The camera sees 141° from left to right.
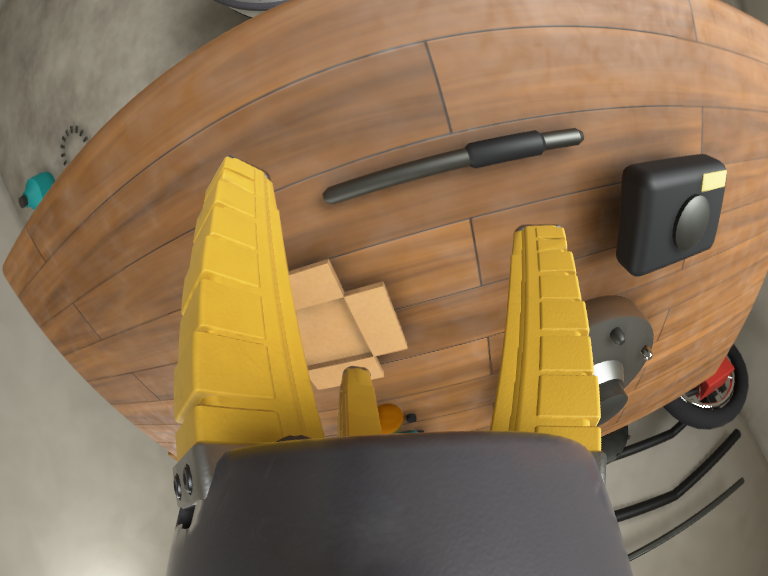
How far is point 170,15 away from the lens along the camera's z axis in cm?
59.7

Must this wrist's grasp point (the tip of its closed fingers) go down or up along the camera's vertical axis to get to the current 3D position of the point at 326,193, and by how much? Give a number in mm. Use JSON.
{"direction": "up", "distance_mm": 71}

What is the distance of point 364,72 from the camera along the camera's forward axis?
0.198m

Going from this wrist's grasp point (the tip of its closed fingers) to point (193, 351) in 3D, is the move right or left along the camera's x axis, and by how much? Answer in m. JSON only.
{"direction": "left", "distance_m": 0.030}

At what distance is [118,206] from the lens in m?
0.241

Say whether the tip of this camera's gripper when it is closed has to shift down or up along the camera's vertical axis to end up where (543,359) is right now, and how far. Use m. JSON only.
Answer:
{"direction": "down", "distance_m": 0.023}

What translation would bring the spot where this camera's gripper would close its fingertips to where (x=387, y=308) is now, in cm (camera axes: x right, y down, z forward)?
(0.5, 2.6, 17.2)

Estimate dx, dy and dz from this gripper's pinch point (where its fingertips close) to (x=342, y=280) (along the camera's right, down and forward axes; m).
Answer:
(-0.040, -0.002, 0.172)

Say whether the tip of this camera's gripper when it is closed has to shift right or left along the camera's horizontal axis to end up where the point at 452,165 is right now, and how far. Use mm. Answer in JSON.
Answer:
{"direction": "right", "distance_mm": 55}

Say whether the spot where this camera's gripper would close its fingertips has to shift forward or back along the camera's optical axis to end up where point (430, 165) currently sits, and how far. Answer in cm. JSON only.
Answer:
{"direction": "forward", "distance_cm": 9.2}

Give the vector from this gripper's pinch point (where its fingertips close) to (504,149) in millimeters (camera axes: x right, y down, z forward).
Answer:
(95, -103, 79)

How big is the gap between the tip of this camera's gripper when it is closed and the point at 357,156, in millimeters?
146

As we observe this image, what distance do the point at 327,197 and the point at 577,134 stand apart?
8.63 inches

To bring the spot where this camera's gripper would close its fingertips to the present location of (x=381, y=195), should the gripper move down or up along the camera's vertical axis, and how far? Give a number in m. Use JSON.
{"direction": "up", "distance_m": 0.074}

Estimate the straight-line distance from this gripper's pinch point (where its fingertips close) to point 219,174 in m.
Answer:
0.078

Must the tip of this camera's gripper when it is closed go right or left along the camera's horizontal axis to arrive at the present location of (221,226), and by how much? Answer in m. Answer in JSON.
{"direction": "left", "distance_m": 0.038}

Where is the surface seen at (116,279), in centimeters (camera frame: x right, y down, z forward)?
(-34.0, -1.1, 29.4)

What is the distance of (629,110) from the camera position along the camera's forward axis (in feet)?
0.660
